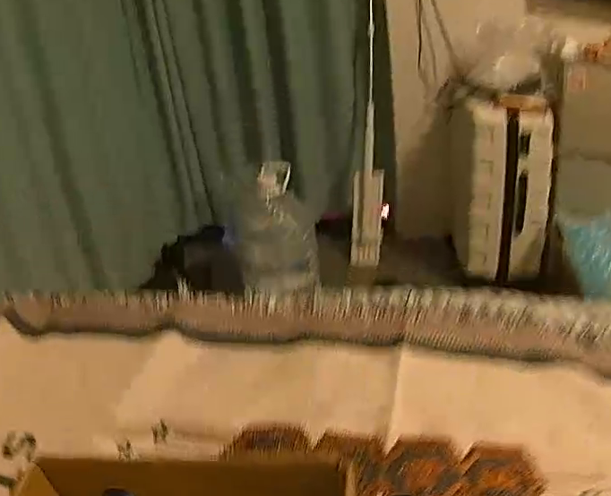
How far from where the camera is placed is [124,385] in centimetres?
51.4

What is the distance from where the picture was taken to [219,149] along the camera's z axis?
7.380 feet

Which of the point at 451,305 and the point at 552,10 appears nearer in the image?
the point at 451,305

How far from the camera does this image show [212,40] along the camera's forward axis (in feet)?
6.692

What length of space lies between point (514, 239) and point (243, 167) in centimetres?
111.4

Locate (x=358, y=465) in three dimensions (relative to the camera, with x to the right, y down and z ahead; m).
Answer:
(0.045, 0.172, 0.418)

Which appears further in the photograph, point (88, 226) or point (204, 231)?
point (204, 231)

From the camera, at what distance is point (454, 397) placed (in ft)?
1.545

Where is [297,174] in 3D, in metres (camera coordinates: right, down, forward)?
(-0.028, -0.303, 2.250)

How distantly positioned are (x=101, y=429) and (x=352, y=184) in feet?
6.061

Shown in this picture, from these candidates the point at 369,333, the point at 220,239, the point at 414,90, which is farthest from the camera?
the point at 220,239

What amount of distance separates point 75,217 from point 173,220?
0.714 m

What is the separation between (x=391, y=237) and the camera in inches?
87.38

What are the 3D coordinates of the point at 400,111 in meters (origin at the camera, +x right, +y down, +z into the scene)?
(0.359, -0.522, 2.026)

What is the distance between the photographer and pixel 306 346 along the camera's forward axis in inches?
21.33

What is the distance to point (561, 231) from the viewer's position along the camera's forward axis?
5.085 ft

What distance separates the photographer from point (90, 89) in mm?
1668

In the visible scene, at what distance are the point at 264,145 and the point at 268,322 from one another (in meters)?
1.716

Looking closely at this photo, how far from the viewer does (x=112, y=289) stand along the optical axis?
176.7 cm

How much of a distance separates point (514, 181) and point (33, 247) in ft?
4.651

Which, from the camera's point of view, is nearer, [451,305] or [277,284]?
[451,305]

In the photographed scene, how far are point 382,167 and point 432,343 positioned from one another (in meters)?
1.665

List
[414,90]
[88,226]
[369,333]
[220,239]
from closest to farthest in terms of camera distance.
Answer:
1. [369,333]
2. [88,226]
3. [414,90]
4. [220,239]
